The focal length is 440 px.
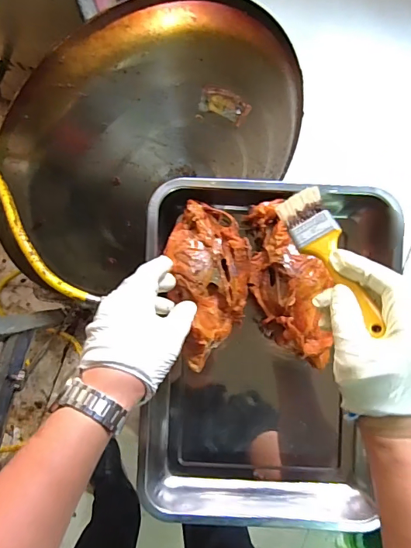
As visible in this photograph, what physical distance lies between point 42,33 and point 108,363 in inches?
31.01

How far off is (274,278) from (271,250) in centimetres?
3.2

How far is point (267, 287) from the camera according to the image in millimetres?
508

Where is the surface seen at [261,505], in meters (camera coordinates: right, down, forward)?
(0.068, 0.282, 0.534)

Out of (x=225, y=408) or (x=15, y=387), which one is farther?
(x=15, y=387)

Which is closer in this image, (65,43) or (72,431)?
(72,431)

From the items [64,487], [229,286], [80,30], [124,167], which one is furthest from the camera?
[124,167]

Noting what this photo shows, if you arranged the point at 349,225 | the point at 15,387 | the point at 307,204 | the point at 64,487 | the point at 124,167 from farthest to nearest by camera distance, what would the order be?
the point at 15,387
the point at 124,167
the point at 349,225
the point at 307,204
the point at 64,487

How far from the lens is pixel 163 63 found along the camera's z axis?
0.692m

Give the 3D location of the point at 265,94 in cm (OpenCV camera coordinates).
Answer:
(11.3, -34.4, 84.7)

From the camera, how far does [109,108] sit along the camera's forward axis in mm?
699

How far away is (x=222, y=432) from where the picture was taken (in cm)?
54.0

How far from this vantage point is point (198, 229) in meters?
0.506

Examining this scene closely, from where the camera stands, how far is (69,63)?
2.107 feet

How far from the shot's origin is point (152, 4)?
0.660 metres

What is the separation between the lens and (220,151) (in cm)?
86.8

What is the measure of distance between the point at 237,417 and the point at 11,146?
0.537 m

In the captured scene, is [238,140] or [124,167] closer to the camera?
[124,167]

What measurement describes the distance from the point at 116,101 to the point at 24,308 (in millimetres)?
713

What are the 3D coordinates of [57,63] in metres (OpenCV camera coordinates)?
(-0.220, -0.314, 0.638)

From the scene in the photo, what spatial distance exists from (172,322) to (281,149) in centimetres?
68.5

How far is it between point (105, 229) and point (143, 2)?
0.419 m

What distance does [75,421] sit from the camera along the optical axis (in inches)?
13.03
